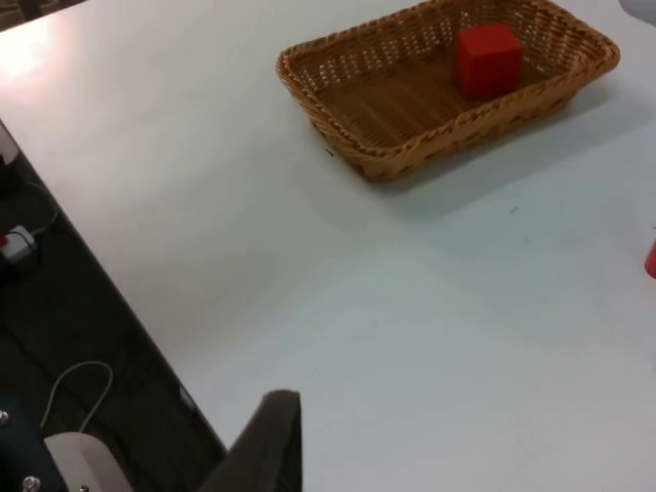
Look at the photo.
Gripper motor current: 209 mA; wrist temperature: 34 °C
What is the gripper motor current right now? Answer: The gripper motor current is 209 mA.
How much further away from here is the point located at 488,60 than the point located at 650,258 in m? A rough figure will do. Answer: 0.11
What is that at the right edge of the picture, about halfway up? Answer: It's a small part of a red object, mostly cut off by the edge of the picture.
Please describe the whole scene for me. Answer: A white tabletop fills most of the view, with a woven brown basket holding a red block near the top. Another red object is just visible at the right edge. On the left, beyond the table's edge, there is a dark area with some cables, and dark gripper parts show at the bottom.
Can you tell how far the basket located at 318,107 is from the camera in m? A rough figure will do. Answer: 0.56
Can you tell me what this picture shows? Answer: A brown wicker basket with a red block inside sits on a white table, seen from a robot's gripper camera.
